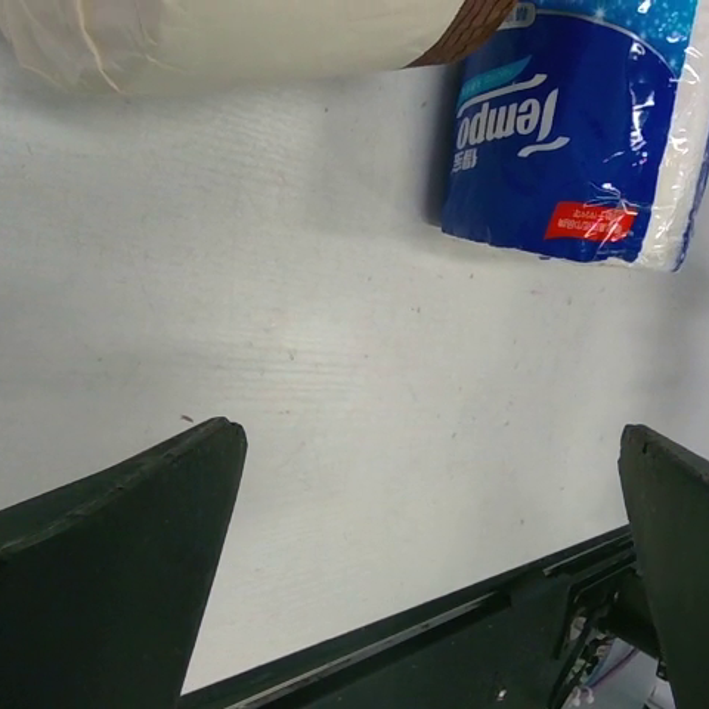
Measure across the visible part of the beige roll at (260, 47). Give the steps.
Actual span ≈ 11.3 cm
Opposite edges: (14, 47), (473, 47)
Span in pixels = 473 − 14 = 459 px
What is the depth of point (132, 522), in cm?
10.0
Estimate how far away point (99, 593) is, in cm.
9.1
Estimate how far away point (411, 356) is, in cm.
31.3
